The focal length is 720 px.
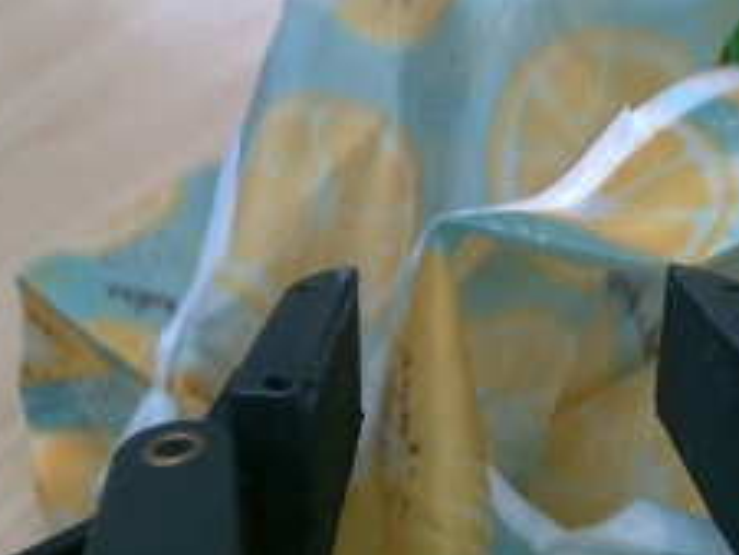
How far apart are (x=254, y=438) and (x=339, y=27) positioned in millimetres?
100

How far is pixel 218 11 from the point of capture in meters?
0.326

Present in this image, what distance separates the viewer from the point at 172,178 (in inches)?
10.56

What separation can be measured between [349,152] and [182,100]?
170mm

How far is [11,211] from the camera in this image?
27.5 centimetres

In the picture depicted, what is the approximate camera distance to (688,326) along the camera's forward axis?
88 millimetres

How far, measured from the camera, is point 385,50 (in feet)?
0.489

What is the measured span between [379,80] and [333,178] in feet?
0.080

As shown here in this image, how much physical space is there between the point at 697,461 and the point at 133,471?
65 millimetres

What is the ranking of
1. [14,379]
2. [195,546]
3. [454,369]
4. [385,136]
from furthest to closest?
1. [14,379]
2. [385,136]
3. [454,369]
4. [195,546]

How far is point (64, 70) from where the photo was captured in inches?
12.60

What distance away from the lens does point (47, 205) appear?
273 millimetres

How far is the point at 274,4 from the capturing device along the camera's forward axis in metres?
0.320

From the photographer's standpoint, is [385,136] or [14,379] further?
[14,379]

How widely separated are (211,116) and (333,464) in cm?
22.6

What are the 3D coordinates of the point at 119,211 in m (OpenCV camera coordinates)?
(-0.088, -0.023, 0.264)

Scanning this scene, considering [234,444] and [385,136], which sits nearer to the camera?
[234,444]

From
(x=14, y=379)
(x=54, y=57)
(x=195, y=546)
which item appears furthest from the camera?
(x=54, y=57)

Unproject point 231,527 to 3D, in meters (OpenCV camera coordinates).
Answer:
(-0.011, 0.020, 0.057)

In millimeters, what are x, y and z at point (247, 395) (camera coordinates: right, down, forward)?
(-12, 12, 71)

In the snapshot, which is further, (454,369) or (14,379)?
(14,379)

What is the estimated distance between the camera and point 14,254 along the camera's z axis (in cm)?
26.2

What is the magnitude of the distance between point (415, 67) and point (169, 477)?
0.109 m
